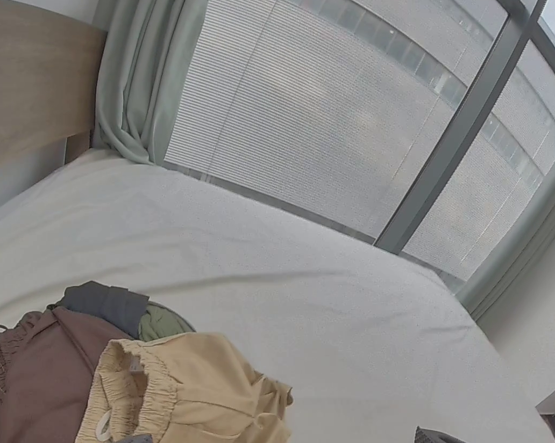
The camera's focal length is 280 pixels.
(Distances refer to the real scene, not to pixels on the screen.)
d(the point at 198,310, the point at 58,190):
56.6 cm.
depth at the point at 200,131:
125.8 cm.
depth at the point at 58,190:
68.5 cm.
